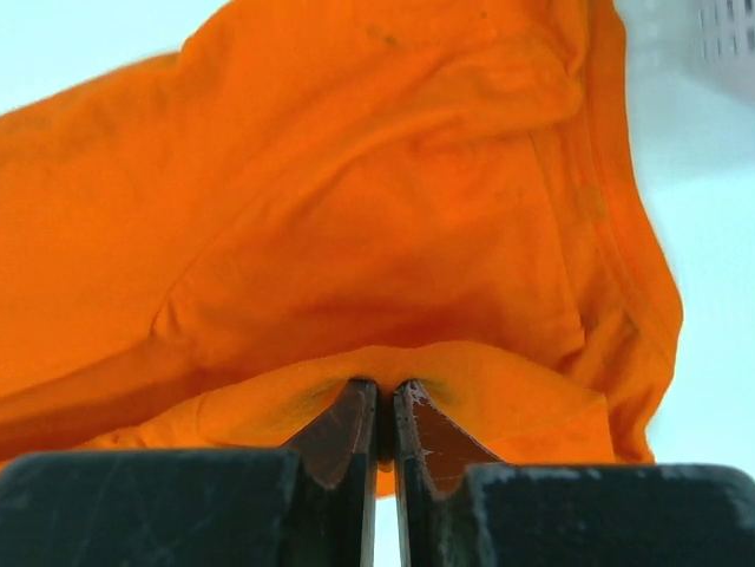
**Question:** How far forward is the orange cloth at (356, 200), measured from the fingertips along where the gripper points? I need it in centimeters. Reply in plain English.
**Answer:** To be level with the orange cloth at (356, 200), the gripper must still advance 9.0 centimeters.

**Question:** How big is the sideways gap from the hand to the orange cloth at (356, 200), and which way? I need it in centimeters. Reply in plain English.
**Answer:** Compared with the fingertips, the orange cloth at (356, 200) sits off to the side by 1.3 centimeters to the left.

